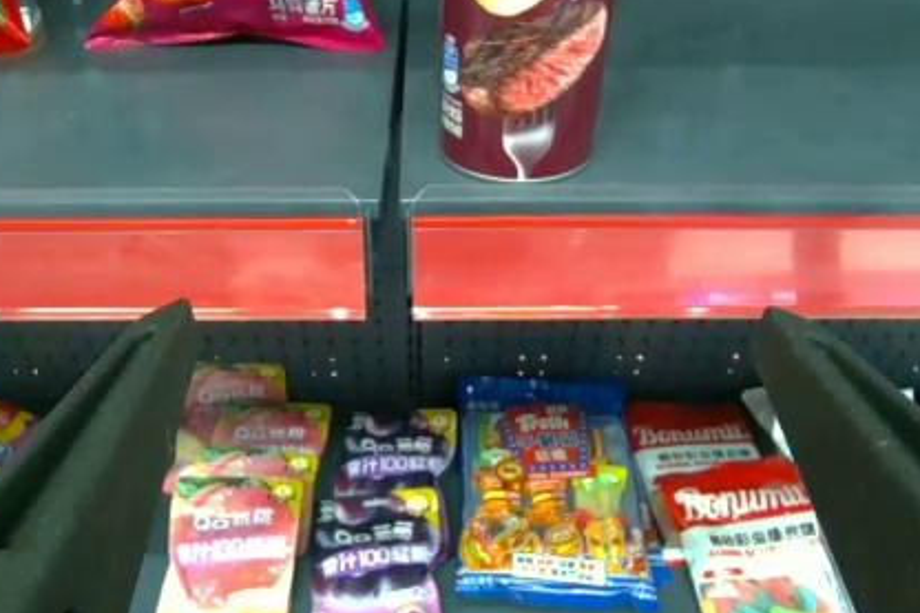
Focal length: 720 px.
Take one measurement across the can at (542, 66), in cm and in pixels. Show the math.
Real size ≈ 5.9 cm
Edge pixels: (443, 66), (602, 66)
Size in the image = 602 - 443 = 159 px
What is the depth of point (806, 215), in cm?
26.0
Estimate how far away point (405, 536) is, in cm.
62.0
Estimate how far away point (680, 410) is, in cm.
72.1
